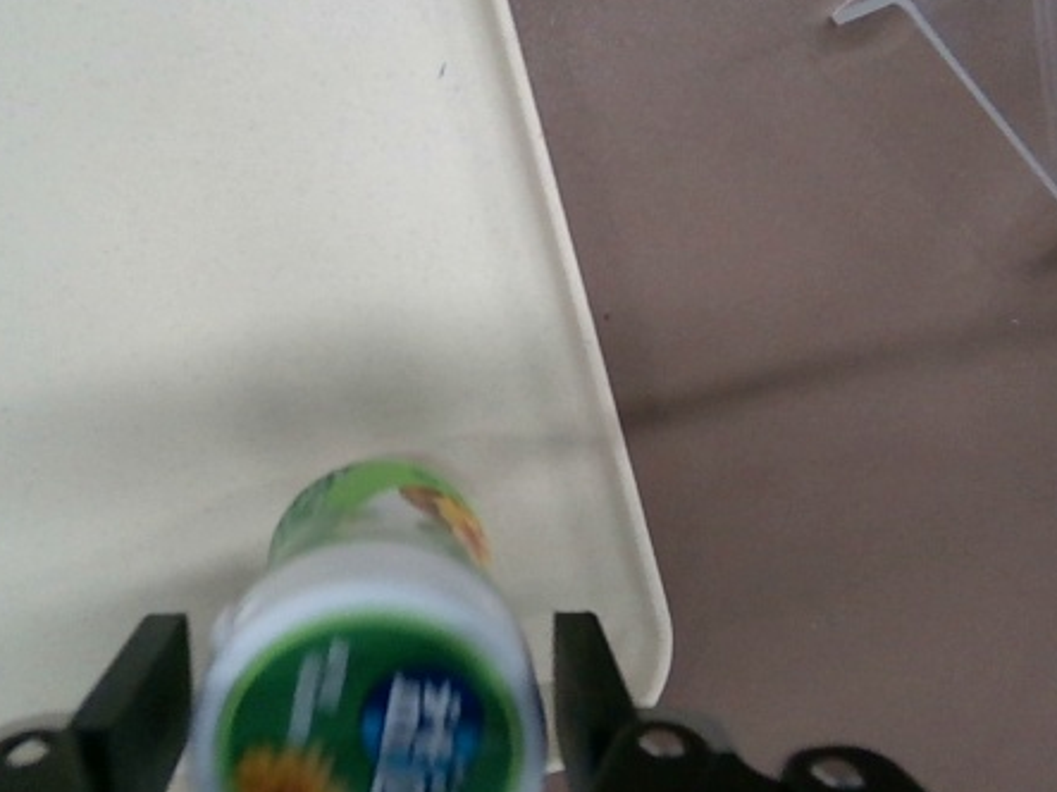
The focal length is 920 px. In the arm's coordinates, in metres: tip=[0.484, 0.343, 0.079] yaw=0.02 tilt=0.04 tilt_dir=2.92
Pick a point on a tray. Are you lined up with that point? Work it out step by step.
Tray: at (108, 194)
Going straight down, the gripper lands at: (377, 643)
Offset right in the picture ~ -0.073 m
Offset up in the picture ~ 0.078 m
Picture right, in the arm's axes = (cos(yaw), sin(yaw)) = (cos(0.02), sin(0.02)) = (1.000, 0.020)
Picture up, in the arm's axes = (-sin(yaw), cos(yaw)) = (-0.020, 1.000)
Move = offset right * picture right + offset up * picture up = -0.073 * (1.000, 0.020) + 0.078 * (-0.020, 1.000) = (-0.075, 0.077) m
Target = tip + move = (0.484, 0.343) + (-0.075, 0.077) = (0.409, 0.420) m
Distance to move = sqrt((-0.075)**2 + 0.077**2) = 0.107 m
Lined up (within 0.02 m)? 0.107 >= 0.02, so no
